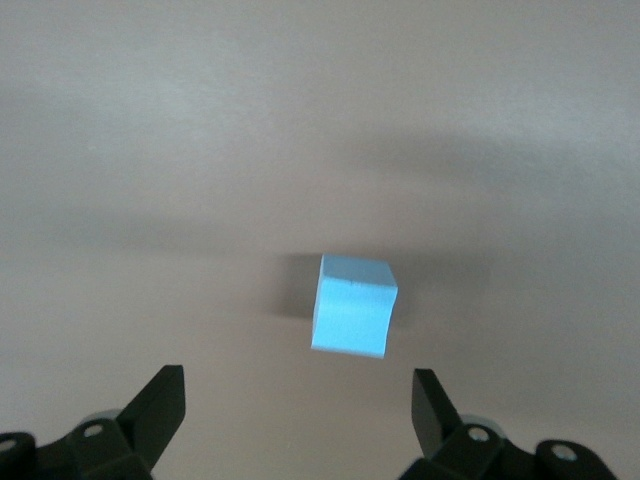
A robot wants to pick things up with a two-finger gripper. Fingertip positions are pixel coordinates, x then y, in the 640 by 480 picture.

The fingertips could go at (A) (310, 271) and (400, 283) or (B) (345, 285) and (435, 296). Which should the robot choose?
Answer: A

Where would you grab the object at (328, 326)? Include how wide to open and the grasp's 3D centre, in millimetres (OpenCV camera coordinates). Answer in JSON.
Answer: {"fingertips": [[305, 295], [396, 307]], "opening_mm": 78, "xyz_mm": [24, 48, 327]}

